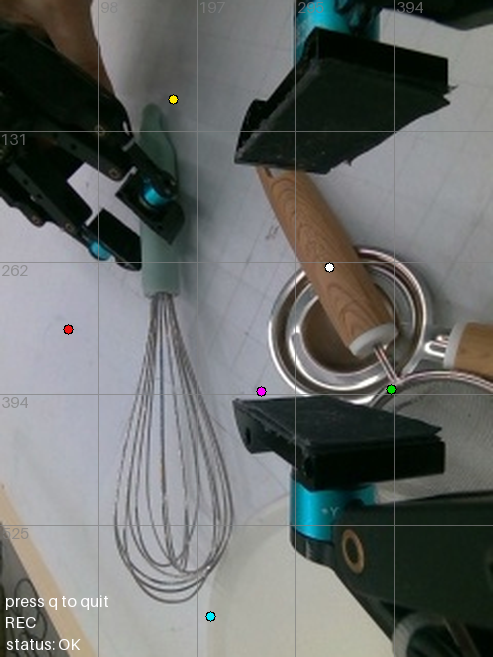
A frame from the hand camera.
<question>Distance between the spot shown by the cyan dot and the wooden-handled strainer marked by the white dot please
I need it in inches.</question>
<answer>Estimated: 7.9 inches.</answer>
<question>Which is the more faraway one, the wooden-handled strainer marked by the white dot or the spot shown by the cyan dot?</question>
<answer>The spot shown by the cyan dot is deeper.</answer>
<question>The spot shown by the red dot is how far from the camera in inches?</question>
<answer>14.3 inches, roughly.</answer>
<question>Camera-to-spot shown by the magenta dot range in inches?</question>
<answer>9.4 inches or so.</answer>
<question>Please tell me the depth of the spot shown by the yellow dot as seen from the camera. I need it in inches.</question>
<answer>It's about 11.3 inches away.</answer>
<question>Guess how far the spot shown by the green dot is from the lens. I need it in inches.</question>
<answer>The spot shown by the green dot sits about 6.7 inches away.</answer>
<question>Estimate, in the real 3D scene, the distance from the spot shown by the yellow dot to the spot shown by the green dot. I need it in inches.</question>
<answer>They're about 9.1 inches apart.</answer>
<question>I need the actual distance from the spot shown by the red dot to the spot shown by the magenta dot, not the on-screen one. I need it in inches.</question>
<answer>About 7.9 inches.</answer>
